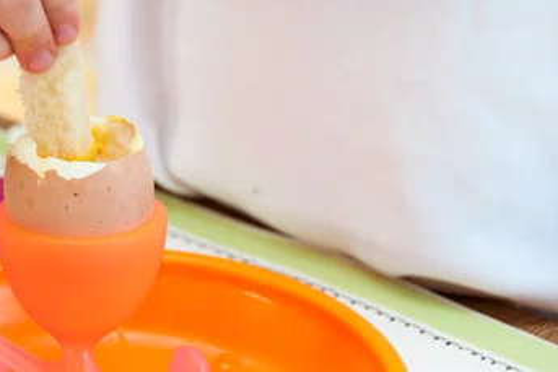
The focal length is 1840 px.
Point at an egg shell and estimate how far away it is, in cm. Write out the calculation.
Position in the image: (82, 198)
Edge pixels: (5, 202), (153, 195)
Apparent size = √((153 − 5)² + (202 − 195)²) = 148 px
Actual size ≈ 4.2 cm
Distance from the camera = focal length × actual size ÷ apparent size = 1840 × 4.2 ÷ 148 = 52.2 cm
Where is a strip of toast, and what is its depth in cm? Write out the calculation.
Position in the image: (59, 106)
Edge pixels: (59, 51), (61, 158)
Apparent size = √((61 − 59)² + (158 − 51)²) = 107 px
Actual size ≈ 3.1 cm
Distance from the camera = focal length × actual size ÷ apparent size = 1840 × 3.1 ÷ 107 = 53.3 cm
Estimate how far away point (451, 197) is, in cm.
62.6
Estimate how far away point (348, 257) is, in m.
0.659
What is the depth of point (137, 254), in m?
0.521
